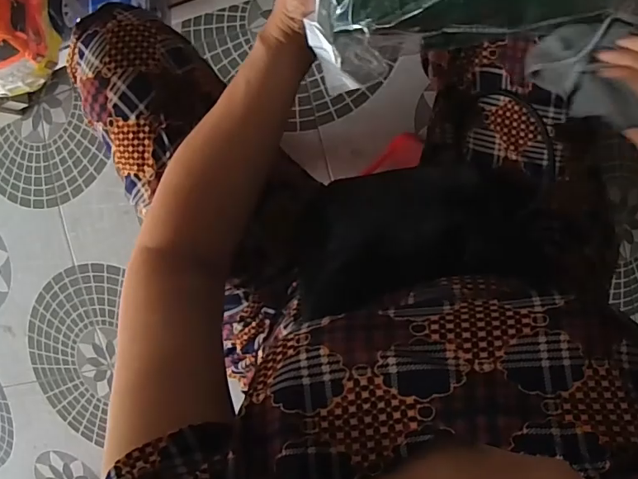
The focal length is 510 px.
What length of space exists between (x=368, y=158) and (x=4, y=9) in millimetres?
602

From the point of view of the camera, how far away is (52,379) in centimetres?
86.7

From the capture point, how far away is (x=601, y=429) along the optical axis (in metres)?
0.20

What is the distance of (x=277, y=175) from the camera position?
0.48 meters

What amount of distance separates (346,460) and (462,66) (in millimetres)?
353

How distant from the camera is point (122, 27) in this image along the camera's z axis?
1.254 feet

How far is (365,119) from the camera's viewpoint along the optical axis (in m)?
0.81

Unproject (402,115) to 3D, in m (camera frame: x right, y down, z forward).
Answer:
(0.135, -0.204, 0.811)

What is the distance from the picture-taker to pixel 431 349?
0.844 ft

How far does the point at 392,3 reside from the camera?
0.33 m

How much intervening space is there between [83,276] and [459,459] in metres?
0.80

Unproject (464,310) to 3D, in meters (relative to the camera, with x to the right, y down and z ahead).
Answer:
(0.079, 0.040, 0.271)

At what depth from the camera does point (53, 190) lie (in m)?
0.83

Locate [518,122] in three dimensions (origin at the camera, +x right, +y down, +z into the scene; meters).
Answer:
(0.166, -0.098, 0.397)

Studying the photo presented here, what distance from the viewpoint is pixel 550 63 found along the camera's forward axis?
1.144 feet

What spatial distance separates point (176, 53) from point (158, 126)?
2.78 inches
